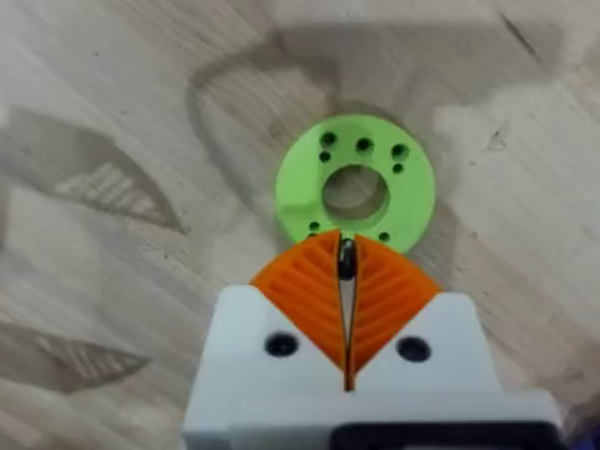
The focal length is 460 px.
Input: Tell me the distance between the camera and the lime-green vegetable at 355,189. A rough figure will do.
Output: 259 mm
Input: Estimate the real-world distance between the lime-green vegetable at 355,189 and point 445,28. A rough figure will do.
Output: 97 mm
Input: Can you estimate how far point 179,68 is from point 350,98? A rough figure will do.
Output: 91 mm
